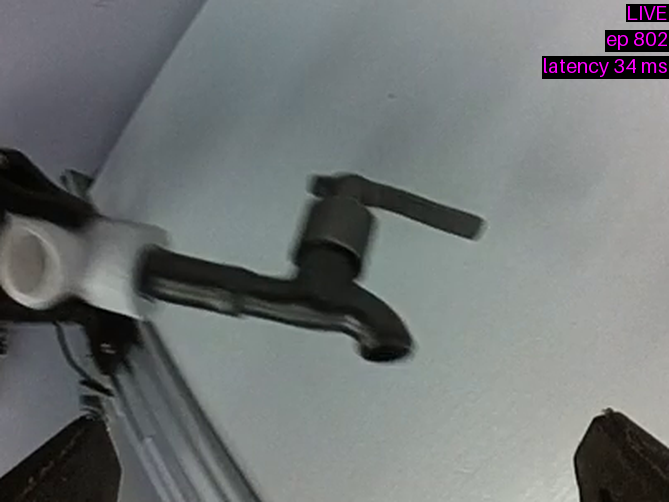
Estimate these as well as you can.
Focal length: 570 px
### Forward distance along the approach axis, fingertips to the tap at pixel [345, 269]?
10.2 cm

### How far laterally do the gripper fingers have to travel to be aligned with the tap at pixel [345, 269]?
left by 0.2 cm

